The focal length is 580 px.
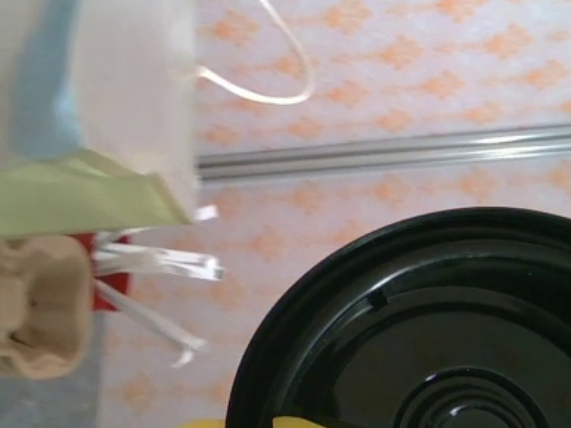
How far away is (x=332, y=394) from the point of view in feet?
0.361

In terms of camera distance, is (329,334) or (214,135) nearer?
(329,334)

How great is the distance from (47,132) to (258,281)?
0.718 metres

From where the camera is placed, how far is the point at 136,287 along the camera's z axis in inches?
33.73

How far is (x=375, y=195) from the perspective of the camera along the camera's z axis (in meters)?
0.869

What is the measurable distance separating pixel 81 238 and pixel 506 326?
1.403 ft

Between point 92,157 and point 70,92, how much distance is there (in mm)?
17

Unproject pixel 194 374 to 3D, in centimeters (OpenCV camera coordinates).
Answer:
(-12.7, 22.2, 79.2)

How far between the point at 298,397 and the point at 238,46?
631 millimetres

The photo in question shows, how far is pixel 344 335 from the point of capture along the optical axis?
0.348 ft

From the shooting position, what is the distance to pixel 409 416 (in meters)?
0.111

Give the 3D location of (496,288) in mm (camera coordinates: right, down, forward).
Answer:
(39, 14, 109)

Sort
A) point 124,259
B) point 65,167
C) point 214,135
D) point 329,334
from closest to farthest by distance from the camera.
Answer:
1. point 329,334
2. point 65,167
3. point 124,259
4. point 214,135

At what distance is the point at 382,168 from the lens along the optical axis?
879 millimetres

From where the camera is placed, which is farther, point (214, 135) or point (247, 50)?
point (214, 135)

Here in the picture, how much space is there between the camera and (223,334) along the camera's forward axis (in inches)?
31.89

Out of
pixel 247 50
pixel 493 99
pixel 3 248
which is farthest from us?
pixel 493 99

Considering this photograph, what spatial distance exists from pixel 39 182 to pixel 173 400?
667 mm

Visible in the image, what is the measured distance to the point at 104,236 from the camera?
512 mm

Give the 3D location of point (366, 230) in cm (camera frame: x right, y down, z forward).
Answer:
(11.5, 2.5, 84.8)

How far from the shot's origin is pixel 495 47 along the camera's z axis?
0.703 m

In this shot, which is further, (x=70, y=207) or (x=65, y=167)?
(x=70, y=207)

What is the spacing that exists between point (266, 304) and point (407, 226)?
0.734m
